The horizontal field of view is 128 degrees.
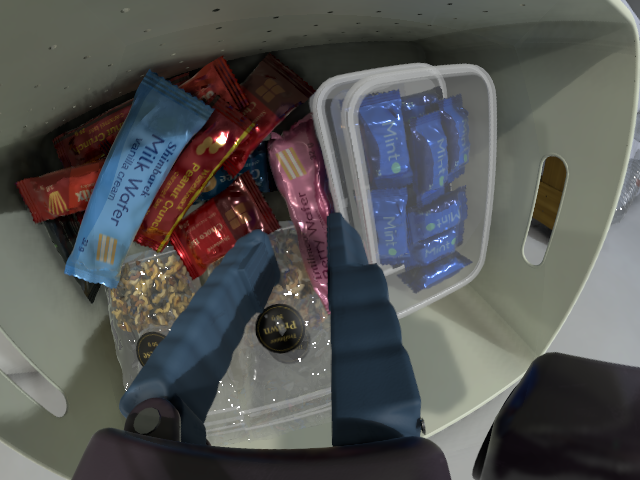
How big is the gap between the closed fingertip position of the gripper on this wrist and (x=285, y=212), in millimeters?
90

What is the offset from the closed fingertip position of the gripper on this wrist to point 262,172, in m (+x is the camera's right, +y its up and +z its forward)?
(-0.055, 0.055, 0.039)

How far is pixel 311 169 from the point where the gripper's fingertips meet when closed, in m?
0.060

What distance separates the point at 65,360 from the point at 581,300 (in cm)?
60.4

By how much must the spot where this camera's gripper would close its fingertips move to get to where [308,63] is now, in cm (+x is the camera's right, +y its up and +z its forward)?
(-1.7, 14.5, 1.3)

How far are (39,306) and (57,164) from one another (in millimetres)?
124

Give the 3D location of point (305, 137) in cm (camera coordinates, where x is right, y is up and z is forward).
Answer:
(-1.1, 7.9, 21.1)

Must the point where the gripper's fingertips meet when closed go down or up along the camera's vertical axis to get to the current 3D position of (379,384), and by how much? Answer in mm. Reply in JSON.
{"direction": "down", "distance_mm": 37}

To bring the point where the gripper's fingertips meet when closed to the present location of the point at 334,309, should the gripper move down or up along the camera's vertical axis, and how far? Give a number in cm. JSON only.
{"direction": "down", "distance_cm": 2.5}

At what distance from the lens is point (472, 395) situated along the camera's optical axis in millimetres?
202

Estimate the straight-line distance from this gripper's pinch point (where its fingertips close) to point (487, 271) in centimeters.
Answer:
17.1

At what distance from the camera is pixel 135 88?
166mm

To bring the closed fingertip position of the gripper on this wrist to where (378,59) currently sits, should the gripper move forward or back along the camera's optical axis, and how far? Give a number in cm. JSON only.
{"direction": "forward", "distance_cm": 2.6}

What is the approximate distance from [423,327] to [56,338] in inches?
13.12

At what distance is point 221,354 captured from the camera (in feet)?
0.393

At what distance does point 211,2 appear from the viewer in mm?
71

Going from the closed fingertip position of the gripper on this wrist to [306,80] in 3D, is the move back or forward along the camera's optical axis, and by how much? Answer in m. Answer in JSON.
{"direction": "forward", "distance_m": 0.021}

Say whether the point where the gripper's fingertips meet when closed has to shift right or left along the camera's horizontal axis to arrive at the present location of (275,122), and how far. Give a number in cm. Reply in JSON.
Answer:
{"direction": "left", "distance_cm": 4.0}

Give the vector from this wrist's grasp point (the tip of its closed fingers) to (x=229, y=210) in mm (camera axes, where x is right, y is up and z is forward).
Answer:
(-76, 21, 16)

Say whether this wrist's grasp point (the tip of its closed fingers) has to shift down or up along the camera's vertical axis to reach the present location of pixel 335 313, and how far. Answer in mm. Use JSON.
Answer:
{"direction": "down", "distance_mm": 26}
